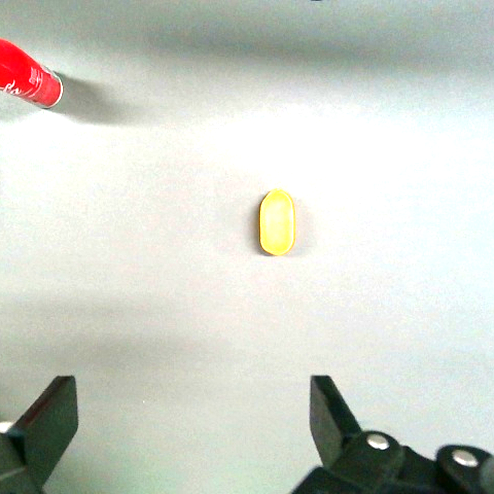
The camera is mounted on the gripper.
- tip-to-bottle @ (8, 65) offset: Left: 205 millimeters, up: 209 millimeters and forward: 282 millimeters.
